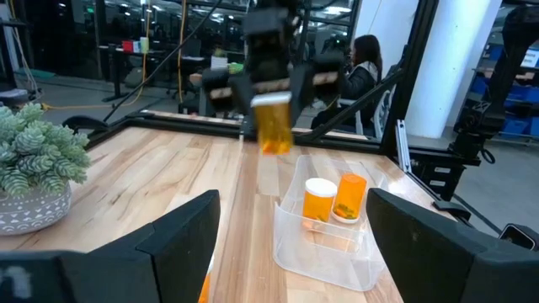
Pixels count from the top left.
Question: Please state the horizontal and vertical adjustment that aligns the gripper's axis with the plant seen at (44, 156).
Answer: In the gripper frame, pointing the fingers straight at the plant seen at (44, 156) calls for a shift of 26.6 cm to the left and 5.0 cm down.

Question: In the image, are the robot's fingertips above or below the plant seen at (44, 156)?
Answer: The robot's fingertips appear below the plant seen at (44, 156) in the image.

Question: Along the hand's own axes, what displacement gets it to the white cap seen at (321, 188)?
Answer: Shift 5.9 cm to the right, 12.1 cm down and 25.1 cm forward.

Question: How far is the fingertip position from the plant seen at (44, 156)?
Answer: 32.8 cm away.

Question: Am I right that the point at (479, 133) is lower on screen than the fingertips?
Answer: No.

